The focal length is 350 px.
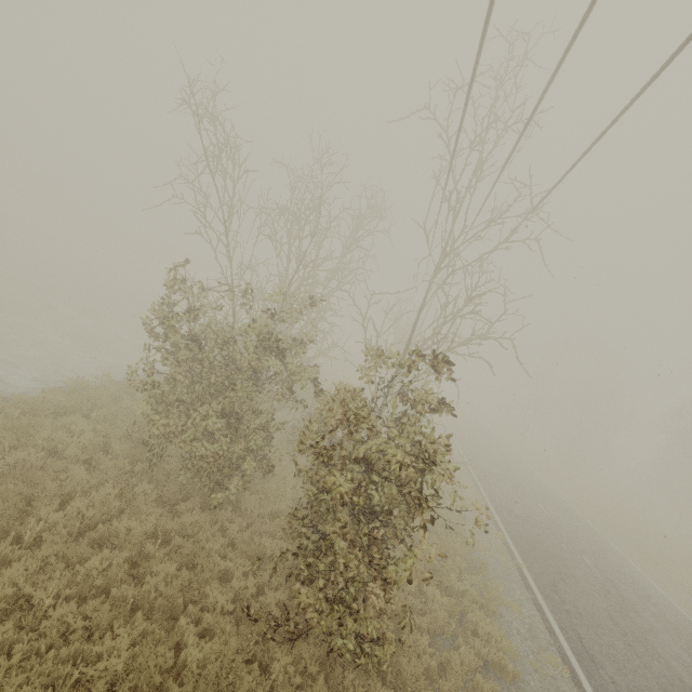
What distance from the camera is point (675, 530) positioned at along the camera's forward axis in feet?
91.2

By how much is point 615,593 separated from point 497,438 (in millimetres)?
26844

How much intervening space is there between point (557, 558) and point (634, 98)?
14989 millimetres

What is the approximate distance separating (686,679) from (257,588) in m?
11.6

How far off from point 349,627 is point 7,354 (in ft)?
54.2

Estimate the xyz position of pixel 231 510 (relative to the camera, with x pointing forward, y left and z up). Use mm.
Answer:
(9250, 3050, -4408)

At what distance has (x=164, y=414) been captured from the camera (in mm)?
8453

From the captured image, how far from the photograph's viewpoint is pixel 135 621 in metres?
5.43

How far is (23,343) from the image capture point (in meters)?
15.4

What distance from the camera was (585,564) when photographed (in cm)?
1384

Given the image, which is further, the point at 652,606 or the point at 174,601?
the point at 652,606

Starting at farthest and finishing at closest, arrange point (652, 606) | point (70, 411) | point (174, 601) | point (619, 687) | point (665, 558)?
point (665, 558) > point (652, 606) > point (70, 411) > point (619, 687) > point (174, 601)

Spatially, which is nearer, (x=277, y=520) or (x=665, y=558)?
(x=277, y=520)

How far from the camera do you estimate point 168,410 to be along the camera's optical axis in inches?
341

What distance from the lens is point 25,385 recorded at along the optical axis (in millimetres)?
11484

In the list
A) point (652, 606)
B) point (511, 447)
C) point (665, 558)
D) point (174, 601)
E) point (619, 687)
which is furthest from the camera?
point (511, 447)

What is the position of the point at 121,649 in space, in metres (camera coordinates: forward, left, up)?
(4.61, 2.99, -4.04)

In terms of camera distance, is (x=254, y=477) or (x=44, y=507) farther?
(x=254, y=477)

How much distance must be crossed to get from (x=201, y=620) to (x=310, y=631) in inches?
78.8

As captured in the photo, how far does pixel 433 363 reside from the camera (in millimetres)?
5734
